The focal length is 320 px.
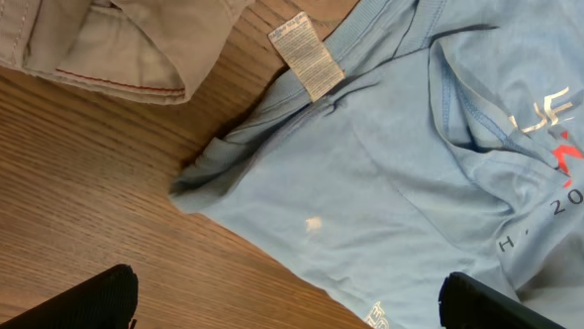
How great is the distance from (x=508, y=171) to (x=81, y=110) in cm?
30.7

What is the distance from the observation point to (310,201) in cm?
23.2

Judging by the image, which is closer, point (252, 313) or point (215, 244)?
point (215, 244)

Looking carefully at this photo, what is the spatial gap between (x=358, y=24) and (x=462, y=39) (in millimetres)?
73

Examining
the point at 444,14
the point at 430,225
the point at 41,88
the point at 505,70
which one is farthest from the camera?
the point at 430,225

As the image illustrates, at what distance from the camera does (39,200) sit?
199 millimetres

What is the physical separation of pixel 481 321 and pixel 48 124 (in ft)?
0.734

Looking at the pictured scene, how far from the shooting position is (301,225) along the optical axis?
23.9 centimetres

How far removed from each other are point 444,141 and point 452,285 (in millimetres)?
169

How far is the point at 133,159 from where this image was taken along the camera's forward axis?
0.202 meters

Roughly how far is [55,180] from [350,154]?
19.0cm

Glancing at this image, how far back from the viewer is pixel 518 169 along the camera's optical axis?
0.848ft

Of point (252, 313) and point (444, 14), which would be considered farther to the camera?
point (252, 313)

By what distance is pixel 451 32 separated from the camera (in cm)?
21.4

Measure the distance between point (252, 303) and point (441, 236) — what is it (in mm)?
171

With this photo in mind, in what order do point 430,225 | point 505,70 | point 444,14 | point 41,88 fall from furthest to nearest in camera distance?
point 430,225 > point 505,70 > point 444,14 > point 41,88

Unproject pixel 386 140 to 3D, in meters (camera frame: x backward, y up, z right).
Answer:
(-0.228, 0.017, 0.067)

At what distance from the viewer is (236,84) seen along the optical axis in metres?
0.198

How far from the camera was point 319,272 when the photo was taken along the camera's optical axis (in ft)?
0.866

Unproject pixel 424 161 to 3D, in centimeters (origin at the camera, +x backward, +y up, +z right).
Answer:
(-24.2, 0.3, 10.0)

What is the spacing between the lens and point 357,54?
20.6 centimetres

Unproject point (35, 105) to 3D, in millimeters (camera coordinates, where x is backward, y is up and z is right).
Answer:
(-179, 33, -144)
